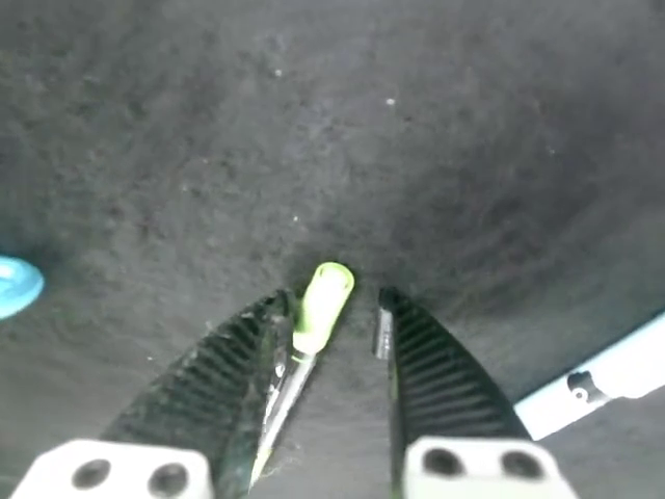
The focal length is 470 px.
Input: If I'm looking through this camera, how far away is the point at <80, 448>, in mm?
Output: I'd say 78 millimetres.
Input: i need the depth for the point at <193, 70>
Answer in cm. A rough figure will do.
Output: The depth is 8 centimetres.
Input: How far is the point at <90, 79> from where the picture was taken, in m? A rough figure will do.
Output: Depth: 0.09 metres.
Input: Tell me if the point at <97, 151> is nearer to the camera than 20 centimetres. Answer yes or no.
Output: yes
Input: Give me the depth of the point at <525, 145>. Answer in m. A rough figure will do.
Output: The point at <525, 145> sits about 0.09 metres away.
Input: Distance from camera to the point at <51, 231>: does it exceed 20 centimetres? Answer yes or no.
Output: no
